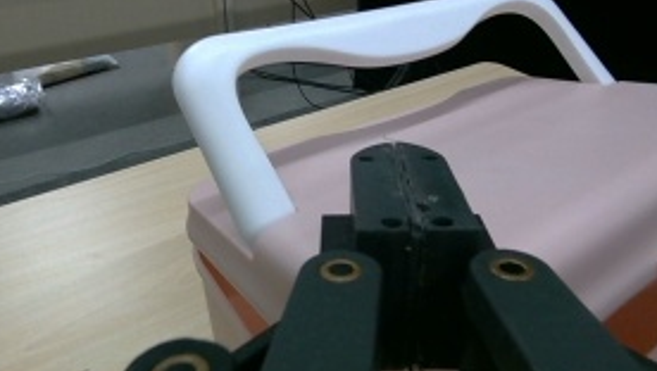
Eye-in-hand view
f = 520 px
how far apart the white handle at x=348, y=58 and the spot at pixel x=86, y=72 234.0 cm
Please determine whether the spot at pixel x=86, y=72 is closer to the camera than the white handle at x=348, y=58. True or false? false
Is the spot at pixel x=158, y=234 more distant from the camera than 20 cm? True or false? true
In terms of distance from the camera, does the spot at pixel x=153, y=63 exceed the spot at pixel x=165, y=250? True or false? true
Which sits closer to the camera, the spot at pixel x=79, y=205 or the spot at pixel x=315, y=317, in this frame? the spot at pixel x=315, y=317
Work out how far the spot at pixel x=158, y=234 is from the spot at pixel x=79, y=205. 8.4 cm
I'd like the distance from the camera to the spot at pixel x=429, y=310. 7.9 cm
